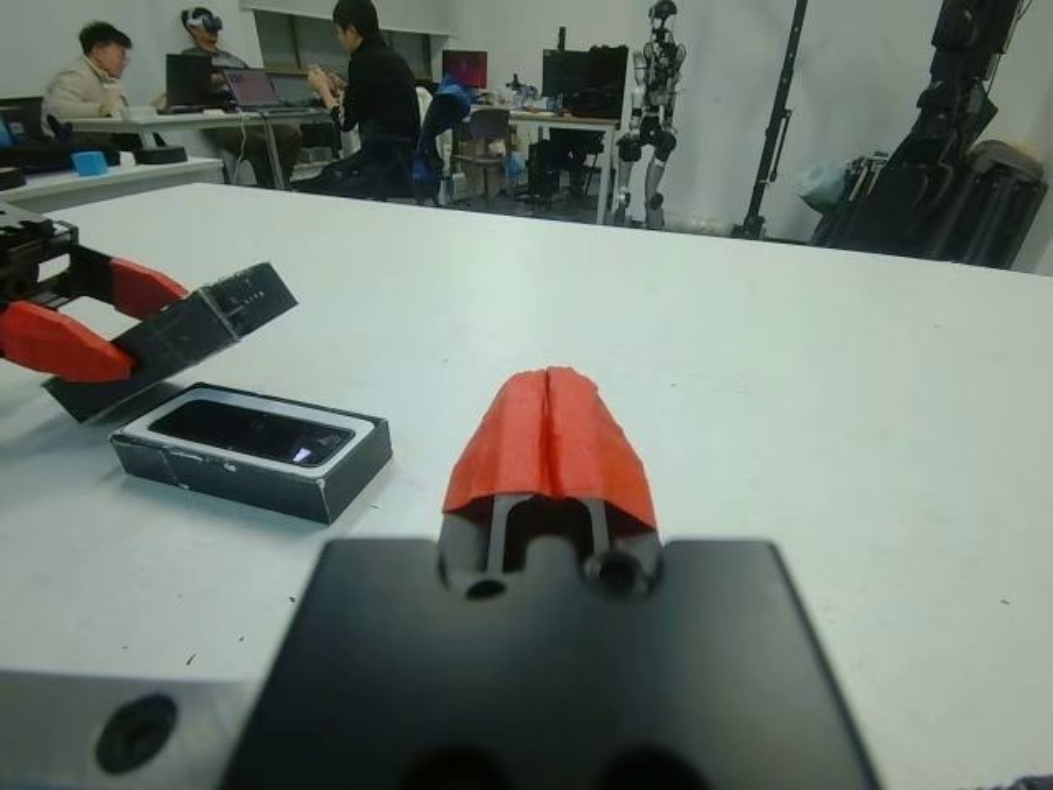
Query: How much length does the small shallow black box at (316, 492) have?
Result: 10.5 cm
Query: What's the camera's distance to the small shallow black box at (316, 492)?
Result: 18.7 cm
